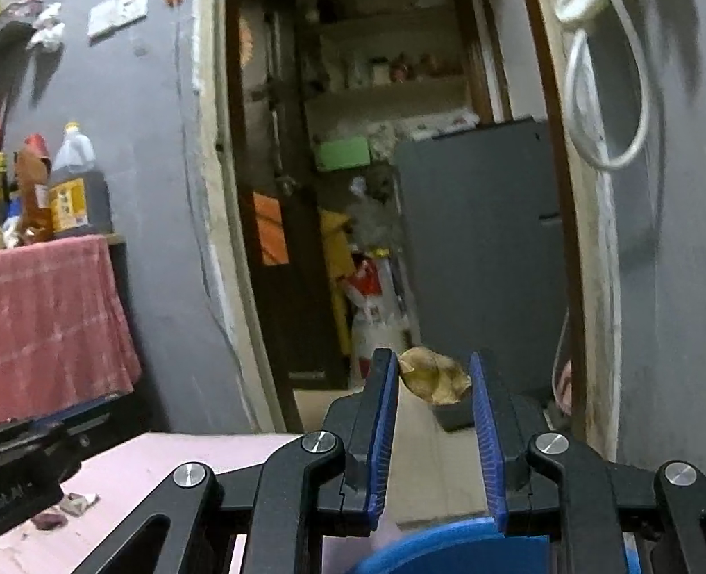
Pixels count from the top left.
Compare the depth of pixel (x=312, y=563) and pixel (x=401, y=4); which is closer to the camera?
Answer: pixel (x=312, y=563)
Estimate how far from the lens pixel (x=519, y=196) is. Report lengths in cm.
Answer: 106.2 cm
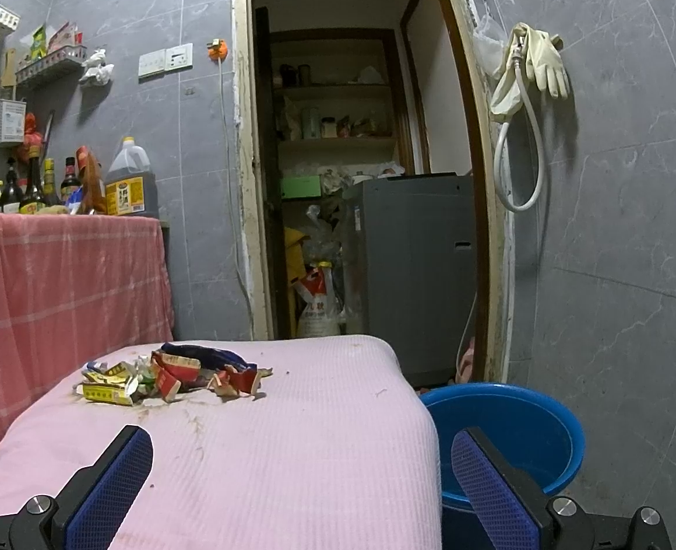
Compare the depth of pixel (x=377, y=46) and pixel (x=45, y=79); which is closer to the camera?
Answer: pixel (x=45, y=79)
Estimate how far from the lens pixel (x=376, y=51) is. Report lengths in cm.
Answer: 211.4 cm
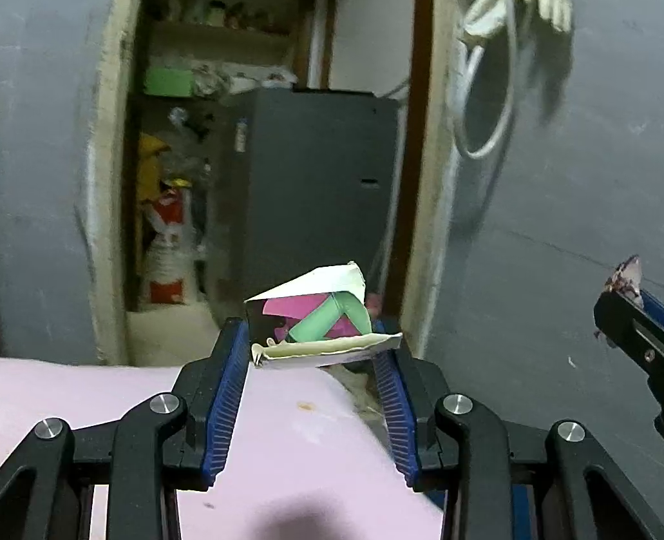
Compare the depth of pixel (x=353, y=421) and pixel (x=639, y=218); which is closer to the camera?
Answer: pixel (x=353, y=421)
Estimate how far from the lens pixel (x=147, y=124) is. Report lengths in cm.
Answer: 143.5 cm
